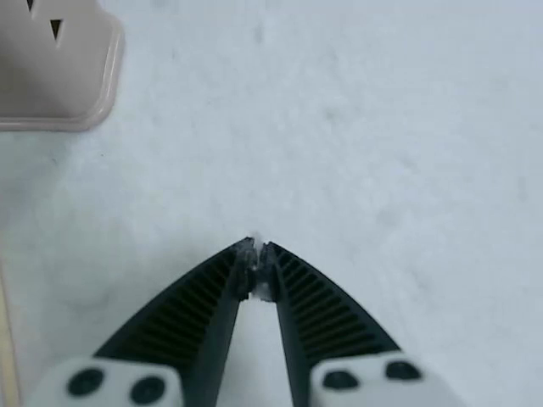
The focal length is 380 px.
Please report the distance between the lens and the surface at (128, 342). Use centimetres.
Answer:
About 8.7 centimetres
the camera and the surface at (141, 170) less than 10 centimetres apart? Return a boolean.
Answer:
False
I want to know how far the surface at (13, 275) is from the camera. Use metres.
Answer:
About 0.178 metres
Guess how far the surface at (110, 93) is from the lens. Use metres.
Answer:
About 0.202 metres
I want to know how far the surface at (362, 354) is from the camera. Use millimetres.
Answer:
About 85 millimetres
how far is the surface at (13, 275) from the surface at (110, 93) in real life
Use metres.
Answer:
About 0.100 metres
